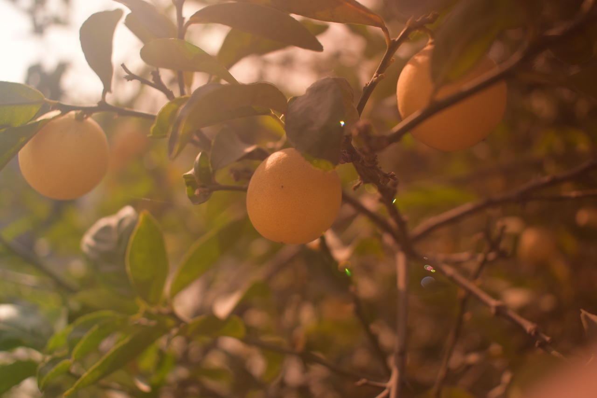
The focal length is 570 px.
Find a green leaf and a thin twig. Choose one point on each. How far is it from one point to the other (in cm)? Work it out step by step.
Green leaf: at (222, 108), depth: about 30.2 cm
Thin twig: at (149, 82), depth: about 38.8 cm
Difference in the image plane: about 6.8 cm
Depth difference = 38.8 - 30.2 = 8.6 cm
Straight-line distance = sqrt(difference in the image plane^2 + depth difference^2) = sqrt(6.8^2 + 8.6^2) = 11.0 cm
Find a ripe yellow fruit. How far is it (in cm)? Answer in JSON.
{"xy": [456, 115], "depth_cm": 33.1}
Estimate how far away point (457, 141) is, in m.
0.342
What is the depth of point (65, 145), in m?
0.383
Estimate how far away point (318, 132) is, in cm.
27.5
